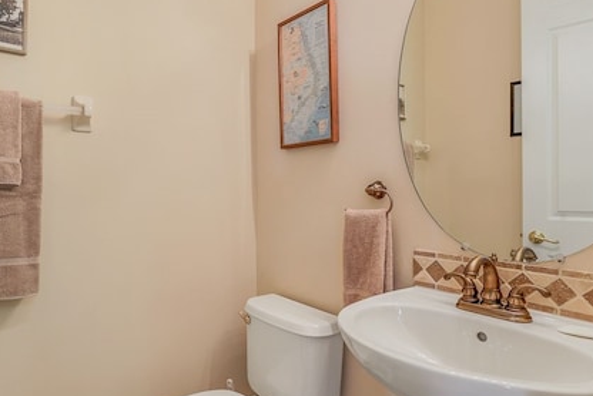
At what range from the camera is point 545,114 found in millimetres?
1020

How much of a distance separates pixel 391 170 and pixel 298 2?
81 centimetres

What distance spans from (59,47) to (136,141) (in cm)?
41

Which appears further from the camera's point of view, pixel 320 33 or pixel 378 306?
pixel 320 33

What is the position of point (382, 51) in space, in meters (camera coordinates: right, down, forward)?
(0.27, -0.48, 1.31)

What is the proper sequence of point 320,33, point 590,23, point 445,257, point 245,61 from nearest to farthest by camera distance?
point 590,23, point 445,257, point 320,33, point 245,61

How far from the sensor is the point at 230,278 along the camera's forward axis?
5.60ft

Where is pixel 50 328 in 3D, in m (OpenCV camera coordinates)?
(-0.84, 0.44, 1.21)

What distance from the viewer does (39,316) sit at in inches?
46.7

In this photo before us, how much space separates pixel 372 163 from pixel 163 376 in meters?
1.15

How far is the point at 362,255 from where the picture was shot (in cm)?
128

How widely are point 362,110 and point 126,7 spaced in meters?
0.95

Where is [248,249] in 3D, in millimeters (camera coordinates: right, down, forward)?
(-230, 240, 1781)

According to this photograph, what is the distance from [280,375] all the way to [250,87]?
121cm

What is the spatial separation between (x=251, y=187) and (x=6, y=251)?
1.01 metres

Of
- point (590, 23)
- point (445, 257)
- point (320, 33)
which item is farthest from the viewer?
point (320, 33)

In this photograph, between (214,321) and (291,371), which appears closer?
(291,371)

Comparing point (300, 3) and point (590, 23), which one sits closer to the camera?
point (590, 23)

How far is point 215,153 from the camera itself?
1.65m

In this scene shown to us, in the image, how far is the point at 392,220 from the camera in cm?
130

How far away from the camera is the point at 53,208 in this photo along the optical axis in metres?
1.21

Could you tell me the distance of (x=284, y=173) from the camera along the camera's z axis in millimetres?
1656

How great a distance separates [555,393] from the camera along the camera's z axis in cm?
66
